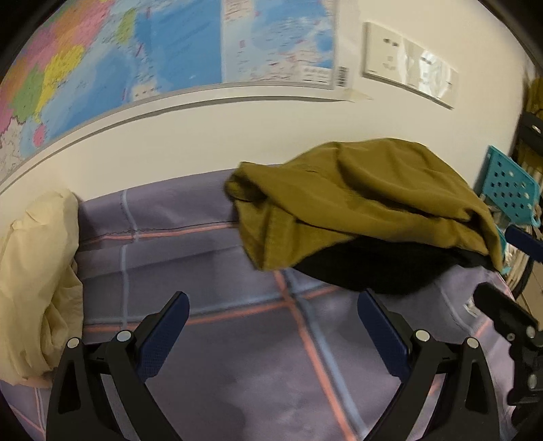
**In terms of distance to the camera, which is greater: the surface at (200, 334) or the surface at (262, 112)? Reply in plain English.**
The surface at (262, 112), by depth.

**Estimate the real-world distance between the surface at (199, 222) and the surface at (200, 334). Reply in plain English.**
Close to 17.8 cm.

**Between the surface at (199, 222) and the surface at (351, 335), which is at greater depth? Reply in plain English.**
The surface at (199, 222) is the farther one.

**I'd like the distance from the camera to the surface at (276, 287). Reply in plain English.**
The surface at (276, 287) sits about 23.4 cm away.

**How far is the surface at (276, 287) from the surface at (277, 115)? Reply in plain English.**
I'd say 25.6 cm.

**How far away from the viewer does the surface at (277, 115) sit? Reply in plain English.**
About 29.3 cm from the camera.

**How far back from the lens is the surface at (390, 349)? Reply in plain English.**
Estimated at 6.0 cm.

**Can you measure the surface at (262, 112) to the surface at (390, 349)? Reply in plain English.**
Best guess: 32.5 cm.

